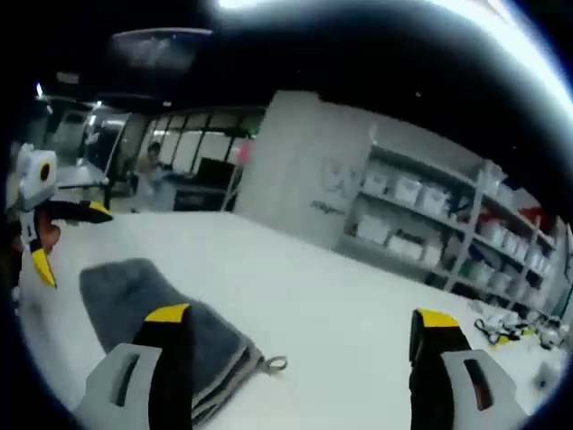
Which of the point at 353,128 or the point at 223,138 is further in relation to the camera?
the point at 223,138

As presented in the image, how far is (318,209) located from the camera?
9.539 ft

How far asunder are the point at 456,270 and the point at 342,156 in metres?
2.287

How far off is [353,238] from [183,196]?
7.309 feet

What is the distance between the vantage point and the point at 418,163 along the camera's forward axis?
187.1 cm

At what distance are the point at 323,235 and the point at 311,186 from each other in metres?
0.773

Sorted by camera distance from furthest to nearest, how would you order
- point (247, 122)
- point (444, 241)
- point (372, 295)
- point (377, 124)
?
1. point (247, 122)
2. point (377, 124)
3. point (444, 241)
4. point (372, 295)

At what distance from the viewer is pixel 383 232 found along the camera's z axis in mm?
2204

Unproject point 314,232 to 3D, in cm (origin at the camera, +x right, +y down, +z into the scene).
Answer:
(43.8, 27.1, 292.7)

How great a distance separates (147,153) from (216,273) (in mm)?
3079

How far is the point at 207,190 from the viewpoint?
8.660 feet

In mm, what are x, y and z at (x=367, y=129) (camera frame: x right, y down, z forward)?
(1241, -1356, 2609)

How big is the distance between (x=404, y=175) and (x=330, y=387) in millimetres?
2850

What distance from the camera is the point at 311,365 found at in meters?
0.241

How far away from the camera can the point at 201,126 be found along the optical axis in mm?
4457

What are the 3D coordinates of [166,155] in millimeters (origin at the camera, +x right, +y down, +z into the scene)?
(-3670, -1837, 4854)

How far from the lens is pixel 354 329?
0.365 m

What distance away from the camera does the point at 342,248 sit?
2.725 metres

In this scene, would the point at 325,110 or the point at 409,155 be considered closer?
the point at 409,155

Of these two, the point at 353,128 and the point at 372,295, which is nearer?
the point at 372,295

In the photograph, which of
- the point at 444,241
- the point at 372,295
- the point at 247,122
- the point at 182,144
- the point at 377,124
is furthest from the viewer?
the point at 182,144

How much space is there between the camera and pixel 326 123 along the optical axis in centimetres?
281.4

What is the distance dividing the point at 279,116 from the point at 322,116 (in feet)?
2.353
